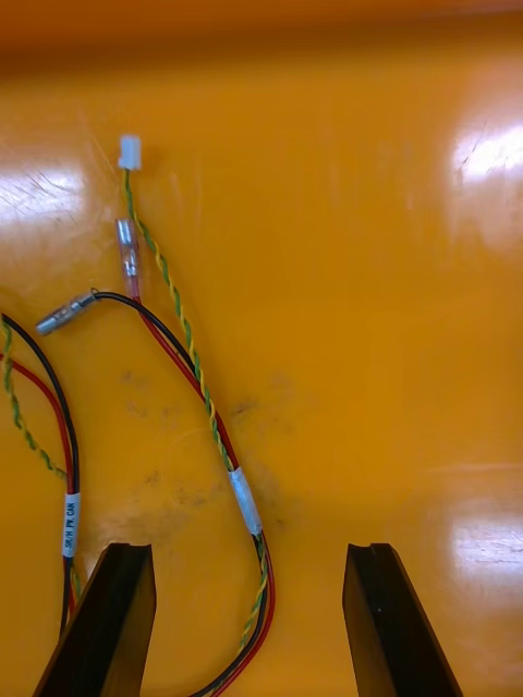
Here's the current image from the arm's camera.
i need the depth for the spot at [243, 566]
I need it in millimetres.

150 mm

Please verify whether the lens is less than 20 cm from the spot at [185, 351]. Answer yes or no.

Yes

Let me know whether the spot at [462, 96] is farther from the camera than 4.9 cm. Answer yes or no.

Yes

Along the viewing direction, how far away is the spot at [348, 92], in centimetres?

11.9 cm

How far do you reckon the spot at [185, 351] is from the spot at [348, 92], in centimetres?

8.8 cm

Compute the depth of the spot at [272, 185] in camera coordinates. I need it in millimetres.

124 mm

